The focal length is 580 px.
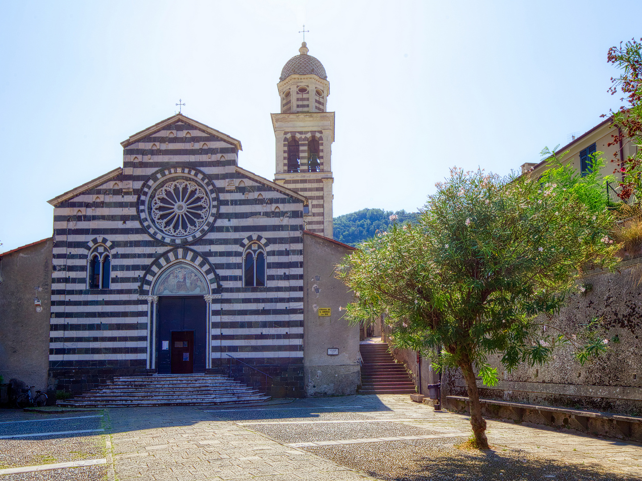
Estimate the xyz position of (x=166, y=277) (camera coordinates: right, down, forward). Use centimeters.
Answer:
(-649, 154, 2435)

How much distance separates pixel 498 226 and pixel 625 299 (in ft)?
15.0

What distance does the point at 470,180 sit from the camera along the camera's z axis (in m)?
10.5

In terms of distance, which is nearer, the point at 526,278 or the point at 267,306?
the point at 526,278

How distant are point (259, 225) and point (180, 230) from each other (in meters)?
3.35

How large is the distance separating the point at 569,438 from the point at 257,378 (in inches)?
539

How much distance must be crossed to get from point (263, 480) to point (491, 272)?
4757mm

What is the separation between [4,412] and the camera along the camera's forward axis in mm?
20364

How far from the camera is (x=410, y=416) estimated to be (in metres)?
17.0

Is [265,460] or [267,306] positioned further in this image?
[267,306]

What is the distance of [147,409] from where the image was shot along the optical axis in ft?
65.4

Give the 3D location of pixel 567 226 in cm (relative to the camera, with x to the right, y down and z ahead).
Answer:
(419, -24, 999)

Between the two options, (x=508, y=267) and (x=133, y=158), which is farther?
(x=133, y=158)

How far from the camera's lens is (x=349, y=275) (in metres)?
11.5

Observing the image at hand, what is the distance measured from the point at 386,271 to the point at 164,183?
55.7ft

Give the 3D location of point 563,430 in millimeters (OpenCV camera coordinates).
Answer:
(5468, 4274, 13233)

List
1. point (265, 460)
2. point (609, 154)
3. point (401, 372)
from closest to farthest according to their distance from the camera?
point (265, 460), point (609, 154), point (401, 372)

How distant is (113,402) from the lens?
69.7ft

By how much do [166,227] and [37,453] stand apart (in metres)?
14.9

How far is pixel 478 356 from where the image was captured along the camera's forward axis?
34.7 feet

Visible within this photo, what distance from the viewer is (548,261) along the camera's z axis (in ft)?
31.5

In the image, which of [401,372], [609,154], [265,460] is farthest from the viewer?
[401,372]

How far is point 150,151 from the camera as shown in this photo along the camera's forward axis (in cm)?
2507
